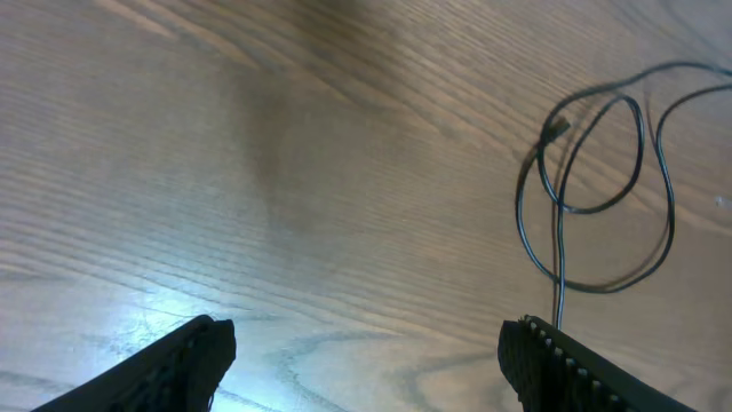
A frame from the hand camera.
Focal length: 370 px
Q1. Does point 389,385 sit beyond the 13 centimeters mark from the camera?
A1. Yep

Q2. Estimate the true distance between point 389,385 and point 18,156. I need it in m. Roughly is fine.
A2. 0.32 meters

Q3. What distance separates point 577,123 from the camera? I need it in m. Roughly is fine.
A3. 0.39 meters

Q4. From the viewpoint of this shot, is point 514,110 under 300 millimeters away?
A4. Nope

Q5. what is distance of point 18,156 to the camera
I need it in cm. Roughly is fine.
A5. 24 centimeters

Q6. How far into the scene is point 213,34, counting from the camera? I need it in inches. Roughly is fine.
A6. 11 inches

